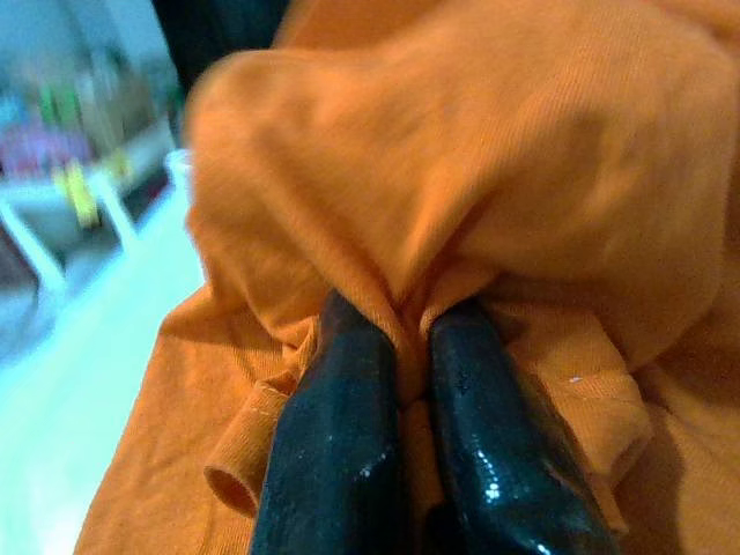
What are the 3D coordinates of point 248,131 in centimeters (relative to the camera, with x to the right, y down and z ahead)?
(-2.2, -2.6, 8.1)

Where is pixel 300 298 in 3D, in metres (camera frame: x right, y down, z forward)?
(-0.016, 0.004, 0.097)

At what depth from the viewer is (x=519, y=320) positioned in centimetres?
8.7

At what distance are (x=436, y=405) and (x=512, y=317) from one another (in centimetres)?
2.9

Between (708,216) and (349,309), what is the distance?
5.8 cm

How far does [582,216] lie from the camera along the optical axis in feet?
0.236

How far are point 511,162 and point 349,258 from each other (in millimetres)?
28

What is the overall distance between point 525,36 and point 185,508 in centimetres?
10.9

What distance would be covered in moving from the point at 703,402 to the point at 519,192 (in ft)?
0.224

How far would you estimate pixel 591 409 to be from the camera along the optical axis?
3.03 inches

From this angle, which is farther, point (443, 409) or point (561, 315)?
point (561, 315)

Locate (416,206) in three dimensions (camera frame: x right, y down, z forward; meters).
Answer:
(0.006, -0.011, 0.073)

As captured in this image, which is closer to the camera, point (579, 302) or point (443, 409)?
point (443, 409)

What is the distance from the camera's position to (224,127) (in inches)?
3.28

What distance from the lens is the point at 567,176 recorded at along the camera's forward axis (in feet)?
0.227

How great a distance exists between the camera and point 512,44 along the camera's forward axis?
7.6 cm

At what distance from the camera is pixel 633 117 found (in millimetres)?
68

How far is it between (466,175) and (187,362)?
9.2 centimetres

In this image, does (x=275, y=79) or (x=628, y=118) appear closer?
(x=628, y=118)

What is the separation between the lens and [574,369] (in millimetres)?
84

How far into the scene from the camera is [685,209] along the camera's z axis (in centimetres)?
7.3
